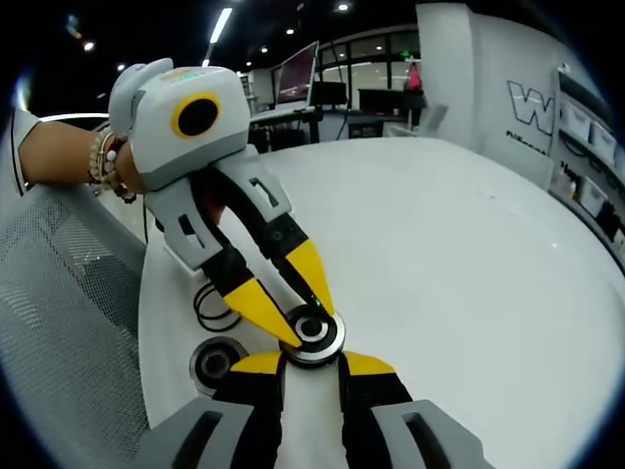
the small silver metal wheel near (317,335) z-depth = 11.6cm
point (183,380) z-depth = 10.2cm
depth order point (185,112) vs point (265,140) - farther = point (265,140)
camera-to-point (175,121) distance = 7.7cm
